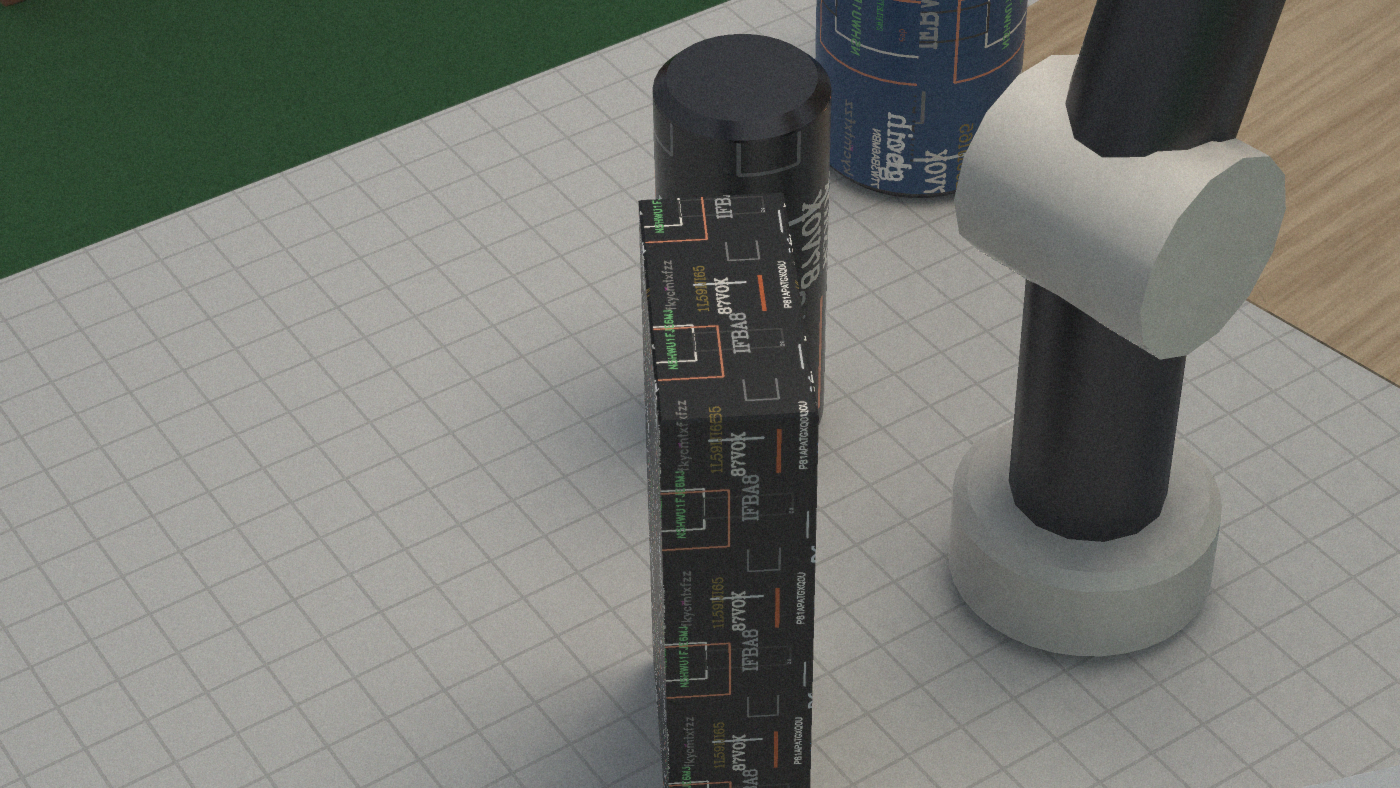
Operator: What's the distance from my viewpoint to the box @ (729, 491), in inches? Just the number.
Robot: 26.1
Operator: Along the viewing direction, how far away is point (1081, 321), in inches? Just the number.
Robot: 29.9
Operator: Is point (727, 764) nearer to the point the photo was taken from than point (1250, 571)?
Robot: yes
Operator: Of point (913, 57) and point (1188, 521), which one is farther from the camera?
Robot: point (913, 57)
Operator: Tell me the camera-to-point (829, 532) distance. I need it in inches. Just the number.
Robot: 34.1
